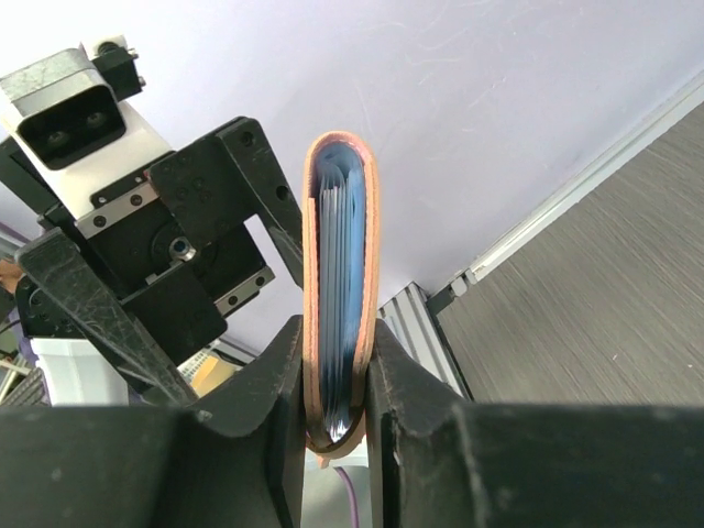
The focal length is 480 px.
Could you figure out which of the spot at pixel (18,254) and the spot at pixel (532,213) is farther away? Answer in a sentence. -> Of the spot at pixel (18,254) and the spot at pixel (532,213), the camera is farther from the spot at pixel (532,213).
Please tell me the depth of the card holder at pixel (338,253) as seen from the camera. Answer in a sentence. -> The camera sees the card holder at pixel (338,253) at a depth of 127 mm.
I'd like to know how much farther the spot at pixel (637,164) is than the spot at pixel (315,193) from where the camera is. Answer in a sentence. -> The depth of the spot at pixel (637,164) exceeds that of the spot at pixel (315,193) by 489 mm.
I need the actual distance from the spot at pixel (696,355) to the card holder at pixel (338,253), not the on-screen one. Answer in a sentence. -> A straight line from the spot at pixel (696,355) to the card holder at pixel (338,253) would be 478 mm long.
